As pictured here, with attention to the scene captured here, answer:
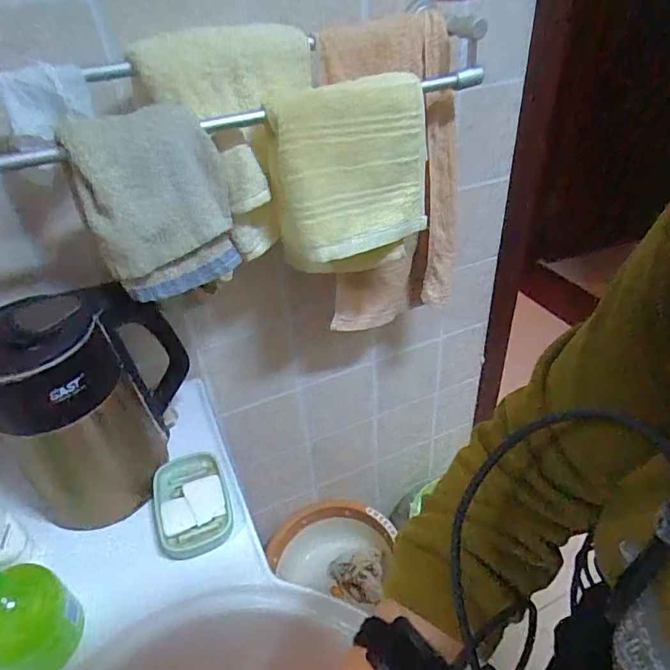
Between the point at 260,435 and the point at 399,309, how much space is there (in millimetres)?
347

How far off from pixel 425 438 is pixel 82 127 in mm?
885

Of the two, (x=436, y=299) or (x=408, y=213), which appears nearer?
(x=408, y=213)

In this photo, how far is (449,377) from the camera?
1026 millimetres

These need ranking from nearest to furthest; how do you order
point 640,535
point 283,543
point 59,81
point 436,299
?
point 640,535
point 59,81
point 436,299
point 283,543

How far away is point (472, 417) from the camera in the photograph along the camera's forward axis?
1112 millimetres

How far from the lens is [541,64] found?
704 millimetres

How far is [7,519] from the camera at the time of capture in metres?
0.537

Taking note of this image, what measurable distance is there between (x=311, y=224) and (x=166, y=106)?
0.586 feet

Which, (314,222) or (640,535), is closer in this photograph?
(640,535)

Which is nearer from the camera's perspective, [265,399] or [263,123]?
[263,123]

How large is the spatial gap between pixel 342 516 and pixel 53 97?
89.6 centimetres

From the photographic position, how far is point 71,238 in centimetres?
56.5

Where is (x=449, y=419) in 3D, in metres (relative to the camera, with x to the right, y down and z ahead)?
(0.254, 0.189, 1.092)

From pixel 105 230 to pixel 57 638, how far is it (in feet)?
1.250

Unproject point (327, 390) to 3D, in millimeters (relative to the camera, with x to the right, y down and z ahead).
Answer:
(-15, 103, 900)

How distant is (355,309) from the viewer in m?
0.720

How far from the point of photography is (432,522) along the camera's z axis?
1.171ft

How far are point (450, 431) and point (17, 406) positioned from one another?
0.868 m

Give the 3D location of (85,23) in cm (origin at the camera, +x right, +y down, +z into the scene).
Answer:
(-26.0, -32.4, 51.1)

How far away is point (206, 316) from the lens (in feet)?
2.221

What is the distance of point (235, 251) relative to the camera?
51.6cm

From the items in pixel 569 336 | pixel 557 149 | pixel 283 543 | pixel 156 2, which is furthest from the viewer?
pixel 283 543
